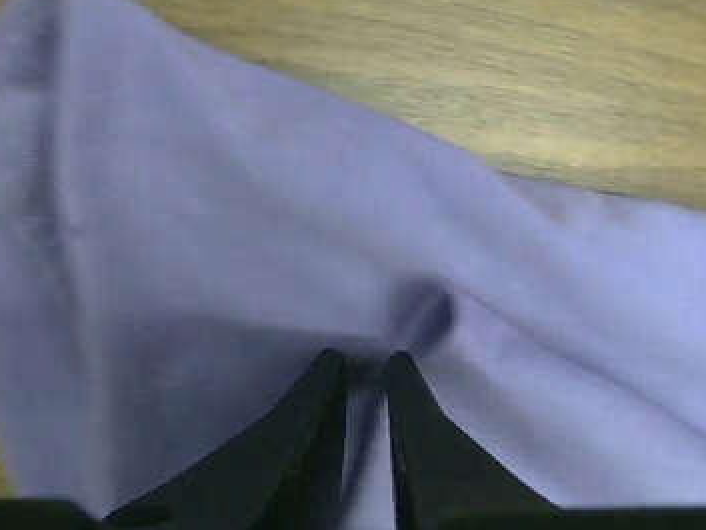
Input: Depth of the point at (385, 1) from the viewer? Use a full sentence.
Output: In camera coordinates, the point at (385, 1) has a depth of 14.4 centimeters.
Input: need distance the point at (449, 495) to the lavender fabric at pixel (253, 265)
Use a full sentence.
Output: The distance from the point at (449, 495) to the lavender fabric at pixel (253, 265) is 7.1 centimeters.
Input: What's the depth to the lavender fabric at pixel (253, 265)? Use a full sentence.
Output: Measured from the camera, the lavender fabric at pixel (253, 265) is 14.1 centimeters away.
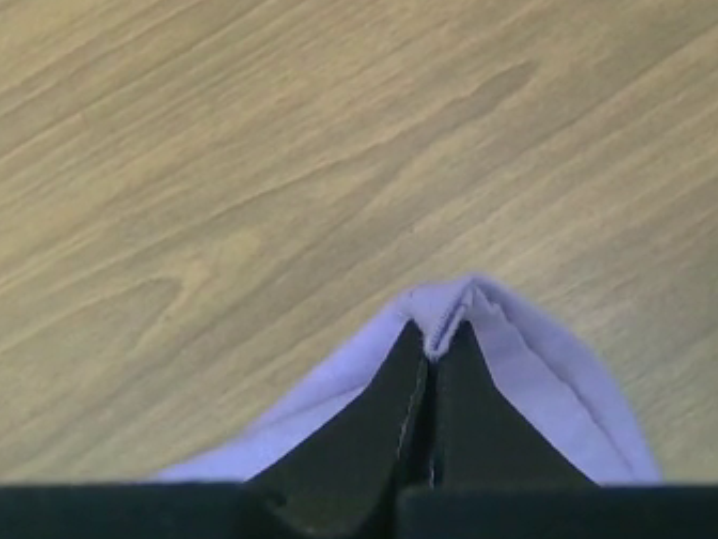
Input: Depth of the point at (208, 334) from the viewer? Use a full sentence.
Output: In camera coordinates, the point at (208, 334) has a depth of 27.7 centimeters.
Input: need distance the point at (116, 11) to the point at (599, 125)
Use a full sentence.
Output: The distance from the point at (116, 11) to the point at (599, 125) is 17.0 centimeters.
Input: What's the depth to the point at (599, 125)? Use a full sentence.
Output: Measured from the camera, the point at (599, 125) is 26.5 centimeters away.
